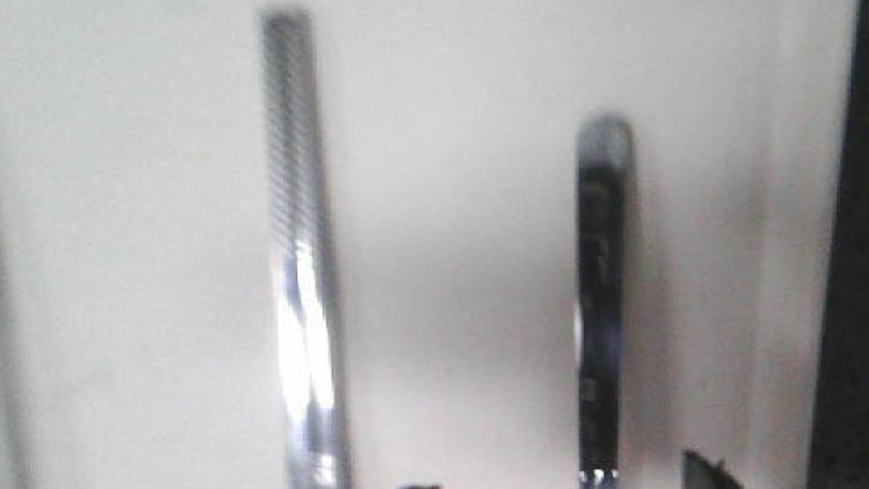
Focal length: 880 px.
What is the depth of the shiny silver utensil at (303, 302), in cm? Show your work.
True size ≈ 1.0 cm
Endpoints: (277, 304), (332, 300)
Size in the image = sqrt((332 - 277)^2 + (304 - 300)^2) = 55 px
Depth = focal length * true size / size in the image = 880 * 1.0 / 55 = 16.0 cm
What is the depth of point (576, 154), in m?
0.149
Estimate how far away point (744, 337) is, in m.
0.154
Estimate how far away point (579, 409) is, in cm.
16.0
